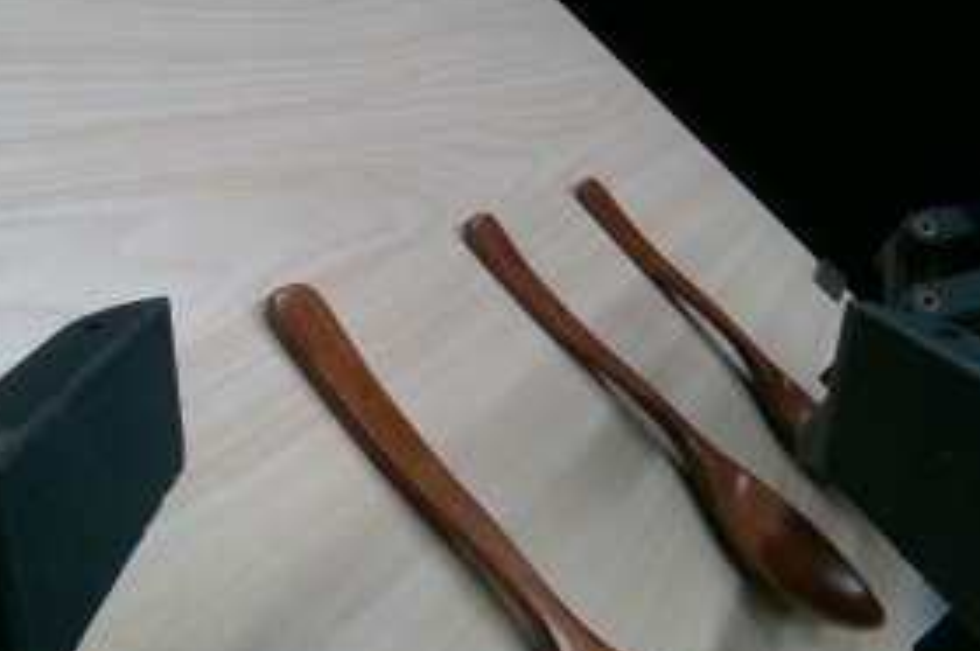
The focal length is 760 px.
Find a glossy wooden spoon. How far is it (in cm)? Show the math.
Location: (782, 551)
Edges: (466, 235), (860, 629)
Size in pixels = sqrt((860 - 466)**2 + (629 - 235)**2) = 557 px
Physical size ~ 17.6 cm
Distance = focal length * physical size / size in pixels = 760 * 17.6 / 557 = 24.0 cm
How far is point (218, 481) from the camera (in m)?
0.16
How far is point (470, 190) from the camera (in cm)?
30.2
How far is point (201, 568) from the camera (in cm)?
14.7
